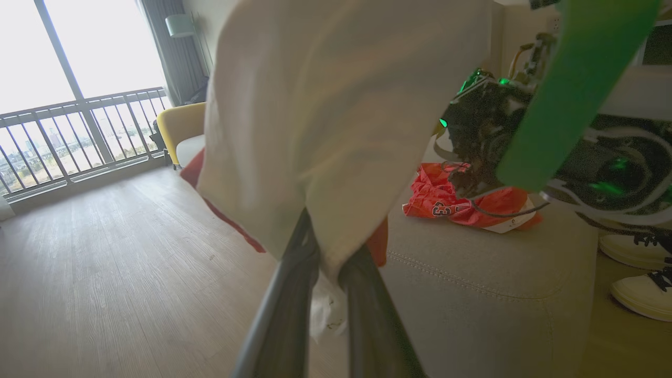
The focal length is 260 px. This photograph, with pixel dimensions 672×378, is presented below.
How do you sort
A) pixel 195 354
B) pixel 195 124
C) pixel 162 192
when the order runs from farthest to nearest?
pixel 195 124
pixel 162 192
pixel 195 354

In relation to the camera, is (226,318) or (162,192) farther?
(162,192)

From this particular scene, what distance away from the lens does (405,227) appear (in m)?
0.481

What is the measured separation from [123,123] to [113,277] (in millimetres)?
2542

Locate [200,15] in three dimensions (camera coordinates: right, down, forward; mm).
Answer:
(-1484, -1855, 2823)

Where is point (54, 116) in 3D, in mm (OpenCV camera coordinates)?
(-2818, -654, 2467)

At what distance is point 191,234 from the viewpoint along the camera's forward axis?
1366 millimetres

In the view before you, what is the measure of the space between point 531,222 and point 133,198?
8.587 feet

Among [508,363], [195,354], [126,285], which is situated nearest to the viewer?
[508,363]

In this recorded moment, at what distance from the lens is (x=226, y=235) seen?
1291mm

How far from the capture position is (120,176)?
2805 millimetres

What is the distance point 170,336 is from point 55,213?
2307 mm

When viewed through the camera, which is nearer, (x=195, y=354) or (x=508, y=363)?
(x=508, y=363)

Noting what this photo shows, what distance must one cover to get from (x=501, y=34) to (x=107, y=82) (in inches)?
143.46

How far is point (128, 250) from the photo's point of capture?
1312 mm

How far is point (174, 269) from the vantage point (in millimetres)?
1102

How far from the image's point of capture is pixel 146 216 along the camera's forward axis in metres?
1.711

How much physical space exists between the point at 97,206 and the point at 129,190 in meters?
0.299

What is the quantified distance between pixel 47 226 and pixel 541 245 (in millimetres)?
2916

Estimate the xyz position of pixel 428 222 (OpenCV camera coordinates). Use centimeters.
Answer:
(17.2, 7.5, 47.2)

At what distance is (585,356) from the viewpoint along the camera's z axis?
21.20 inches

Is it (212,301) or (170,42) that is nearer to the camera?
(212,301)

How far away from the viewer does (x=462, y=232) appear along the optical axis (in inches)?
16.95
